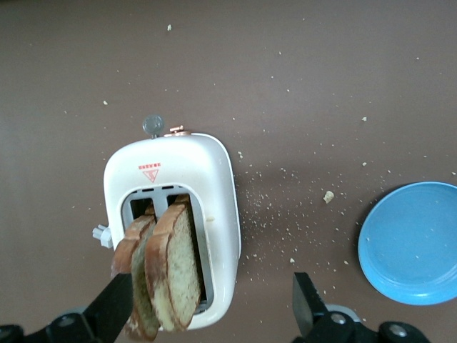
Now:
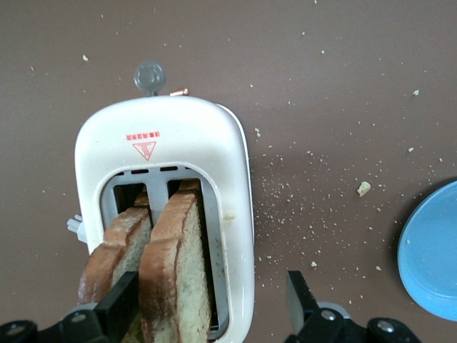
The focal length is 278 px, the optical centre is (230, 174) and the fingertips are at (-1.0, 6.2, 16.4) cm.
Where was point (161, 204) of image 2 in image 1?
[163, 212]
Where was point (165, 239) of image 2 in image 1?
[161, 233]
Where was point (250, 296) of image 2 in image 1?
[230, 278]
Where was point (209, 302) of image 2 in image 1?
[199, 283]
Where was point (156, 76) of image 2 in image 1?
[157, 123]
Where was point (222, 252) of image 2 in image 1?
[206, 245]
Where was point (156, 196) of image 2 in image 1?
[159, 207]
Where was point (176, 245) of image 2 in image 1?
[167, 237]
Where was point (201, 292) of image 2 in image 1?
[191, 273]
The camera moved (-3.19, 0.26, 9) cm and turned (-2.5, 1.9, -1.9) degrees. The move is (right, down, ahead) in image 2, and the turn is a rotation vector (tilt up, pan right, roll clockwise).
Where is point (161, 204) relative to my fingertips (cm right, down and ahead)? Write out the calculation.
Match in image 1: (163, 212)
Lens distortion: small
With the camera's turn undone = (163, 212) rotated by (2.5, -1.9, 1.9) degrees = (152, 198)
Disparity in x = 152 - 161 = -9 px, too small to triangulate
Depth ~ 20.9 cm
Right of the camera = (x - centre x) * depth / focal length = (161 - 230) * 20.9 / 278 = -5.2 cm
Down from the camera = (y - centre y) * depth / focal length = (204 - 174) * 20.9 / 278 = 2.3 cm
Offset = (right, down, depth) - fingertips = (-5.2, 2.3, 20.9) - (-1.0, 6.2, 16.4) = (-4.2, -3.9, 4.5) cm
Would closing now pinch that exact spot? no
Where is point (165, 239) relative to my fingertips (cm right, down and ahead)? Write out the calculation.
Match in image 1: (161, 233)
Lens distortion: small
With the camera's turn undone = (161, 233) rotated by (2.5, -1.9, 1.9) degrees = (150, 218)
Disparity in y = 218 - 239 = -21 px
Pixels from centre = 218 - 174 = 44 px
Depth = (focal length * move down - pixels from centre * move ahead) / disparity = (278 * 0.26 - 44 * 9) / (-21) = (72.28 - 396) / (-21) = -323.72 / (-21) = 15.4 cm
Right of the camera = (x - centre x) * depth / focal length = (165 - 230) * 15.4 / 278 = -3.6 cm
Down from the camera = (y - centre y) * depth / focal length = (239 - 174) * 15.4 / 278 = 3.6 cm
Offset = (right, down, depth) - fingertips = (-3.6, 3.6, 15.4) - (-1.0, 6.2, 16.4) = (-2.6, -2.6, -1.0) cm
Would closing now pinch that exact spot? no
